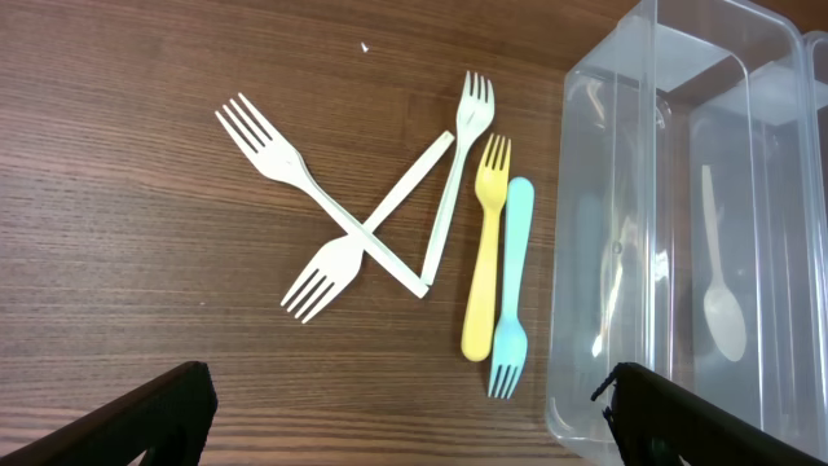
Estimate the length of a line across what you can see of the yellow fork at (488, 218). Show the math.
Physical size: about 16.3 cm
Edge pixels: (474, 360), (496, 138)
Size in the image = sqrt((496 - 474)^2 + (360 - 138)^2) = 223 px
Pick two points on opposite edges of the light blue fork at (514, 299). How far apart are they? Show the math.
Physical size: about 15.7 cm
Edge pixels: (505, 398), (526, 179)
Size in the image = sqrt((526 - 505)^2 + (398 - 179)^2) = 220 px
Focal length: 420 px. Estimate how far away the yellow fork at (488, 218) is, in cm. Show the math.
Depth = focal length * physical size / size in the image = 420 * 16.3 / 223 = 30.7 cm
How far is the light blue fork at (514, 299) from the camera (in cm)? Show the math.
Depth = focal length * physical size / size in the image = 420 * 15.7 / 220 = 30.0 cm
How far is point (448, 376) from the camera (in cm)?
27.8
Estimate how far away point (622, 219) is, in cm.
25.3
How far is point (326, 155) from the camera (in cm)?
28.0
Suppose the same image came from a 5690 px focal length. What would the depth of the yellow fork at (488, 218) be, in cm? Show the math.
Depth = focal length * physical size / size in the image = 5690 * 16.3 / 223 = 415.9 cm
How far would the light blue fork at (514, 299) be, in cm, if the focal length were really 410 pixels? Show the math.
Depth = focal length * physical size / size in the image = 410 * 15.7 / 220 = 29.3 cm
